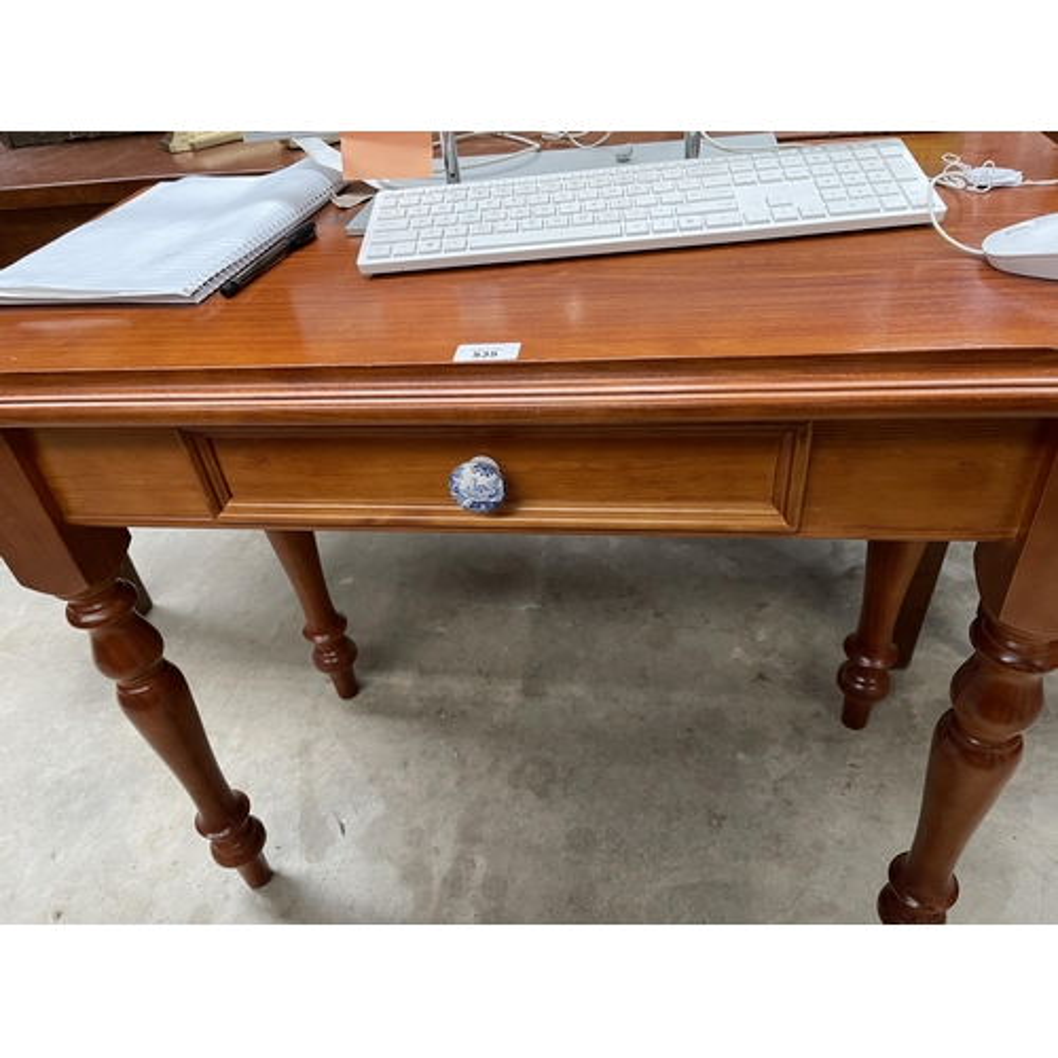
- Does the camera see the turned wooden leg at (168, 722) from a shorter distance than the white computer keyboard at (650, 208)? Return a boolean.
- False
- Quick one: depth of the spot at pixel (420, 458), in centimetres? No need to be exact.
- ~74cm.
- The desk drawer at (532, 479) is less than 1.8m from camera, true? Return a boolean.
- True
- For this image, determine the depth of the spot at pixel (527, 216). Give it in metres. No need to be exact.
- ~0.82m.
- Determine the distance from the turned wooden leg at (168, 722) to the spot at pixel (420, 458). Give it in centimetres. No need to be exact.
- ~38cm.
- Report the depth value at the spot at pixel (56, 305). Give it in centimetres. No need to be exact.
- ~81cm.
